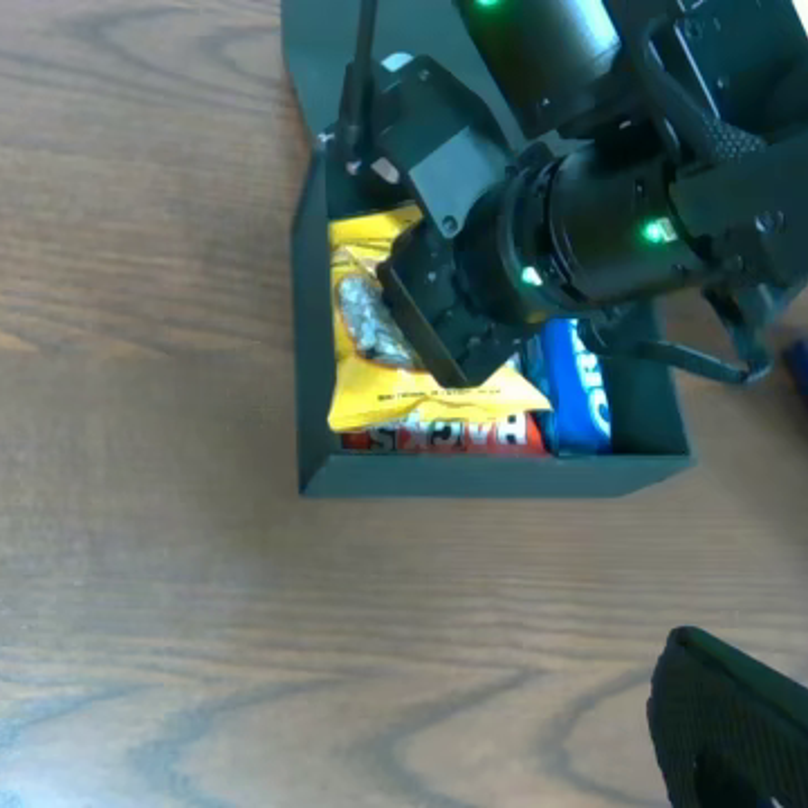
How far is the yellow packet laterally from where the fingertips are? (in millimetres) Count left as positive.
-32
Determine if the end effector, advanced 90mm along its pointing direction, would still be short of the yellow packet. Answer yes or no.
Yes.
